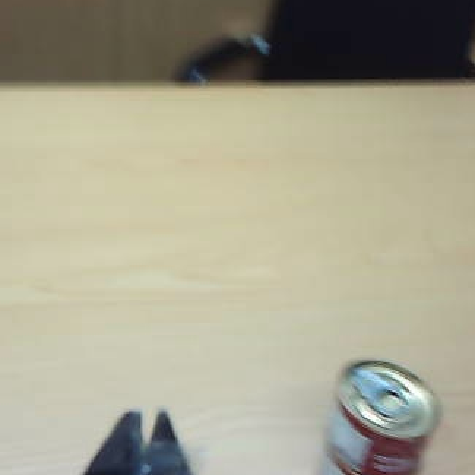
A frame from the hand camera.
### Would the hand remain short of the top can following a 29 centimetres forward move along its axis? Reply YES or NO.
NO

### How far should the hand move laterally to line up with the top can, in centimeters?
10.2 centimetres to the right

